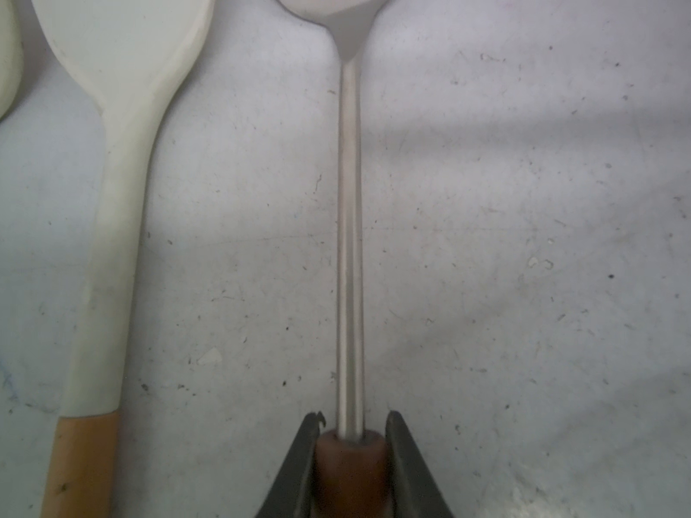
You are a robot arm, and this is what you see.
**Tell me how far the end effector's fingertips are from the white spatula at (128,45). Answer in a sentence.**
From the fingertips, the distance to the white spatula at (128,45) comes to 6.2 inches.

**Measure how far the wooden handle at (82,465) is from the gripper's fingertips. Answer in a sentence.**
Measured from the fingertips, the wooden handle at (82,465) is 3.3 inches away.

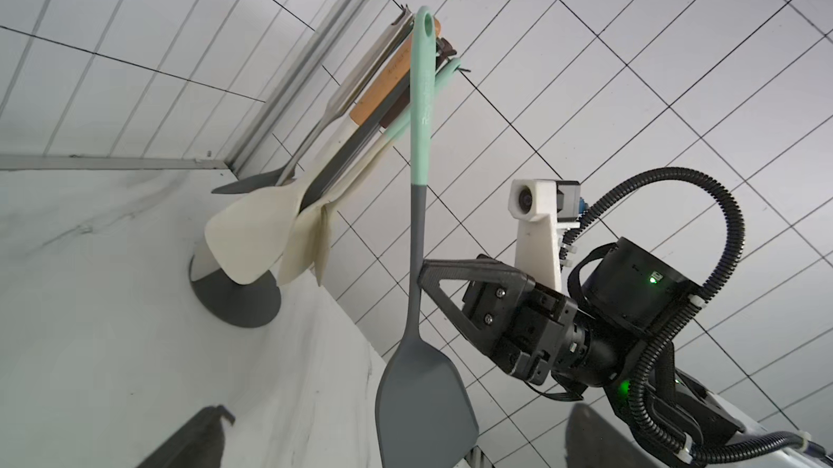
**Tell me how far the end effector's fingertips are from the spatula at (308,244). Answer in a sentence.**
From the fingertips, the distance to the spatula at (308,244) comes to 14.8 inches.

